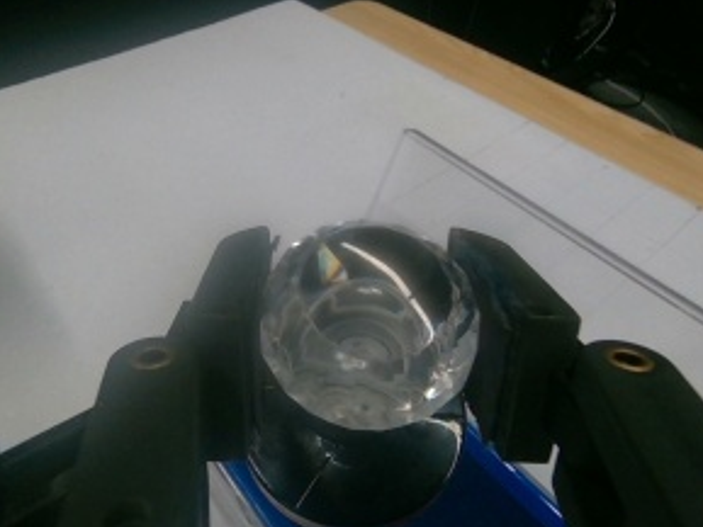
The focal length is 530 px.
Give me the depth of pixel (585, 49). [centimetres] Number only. 168.3
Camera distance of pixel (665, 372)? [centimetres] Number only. 7.2
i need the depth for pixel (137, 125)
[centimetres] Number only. 35.2
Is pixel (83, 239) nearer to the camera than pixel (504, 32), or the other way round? pixel (83, 239)
